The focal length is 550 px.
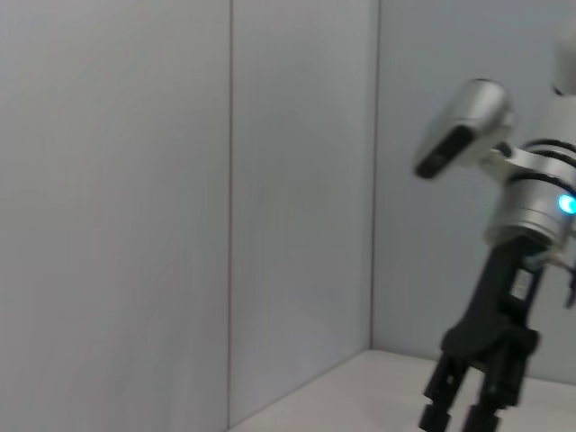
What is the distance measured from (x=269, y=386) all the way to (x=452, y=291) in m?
0.360

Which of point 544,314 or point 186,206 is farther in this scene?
point 544,314

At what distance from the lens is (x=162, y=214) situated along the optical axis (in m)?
0.510

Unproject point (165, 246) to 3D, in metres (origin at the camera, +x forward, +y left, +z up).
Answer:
(0.516, 0.110, -0.026)

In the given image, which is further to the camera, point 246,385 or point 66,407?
point 246,385

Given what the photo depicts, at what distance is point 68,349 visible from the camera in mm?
431

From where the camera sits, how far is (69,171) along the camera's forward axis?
1.375 feet

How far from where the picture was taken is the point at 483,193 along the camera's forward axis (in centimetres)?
84.9

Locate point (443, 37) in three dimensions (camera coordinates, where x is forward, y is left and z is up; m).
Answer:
(0.866, -0.252, 0.284)

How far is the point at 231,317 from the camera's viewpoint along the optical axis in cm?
61.2

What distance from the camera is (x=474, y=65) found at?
845mm

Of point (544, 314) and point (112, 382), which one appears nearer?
point (112, 382)

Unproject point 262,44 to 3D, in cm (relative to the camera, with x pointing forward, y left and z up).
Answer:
(63.7, 2.3, 20.2)

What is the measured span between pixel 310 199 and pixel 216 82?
24.3 cm

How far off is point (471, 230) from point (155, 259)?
0.544 meters

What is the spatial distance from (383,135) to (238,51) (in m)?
0.394

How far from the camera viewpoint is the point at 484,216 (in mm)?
849

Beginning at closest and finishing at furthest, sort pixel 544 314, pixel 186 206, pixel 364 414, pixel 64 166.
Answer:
pixel 64 166
pixel 186 206
pixel 364 414
pixel 544 314

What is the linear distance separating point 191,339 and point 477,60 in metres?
0.605

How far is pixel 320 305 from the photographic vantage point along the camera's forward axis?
2.598 ft

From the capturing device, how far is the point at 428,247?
2.937ft

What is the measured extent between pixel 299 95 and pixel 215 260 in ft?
0.855

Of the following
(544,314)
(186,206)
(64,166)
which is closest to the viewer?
(64,166)
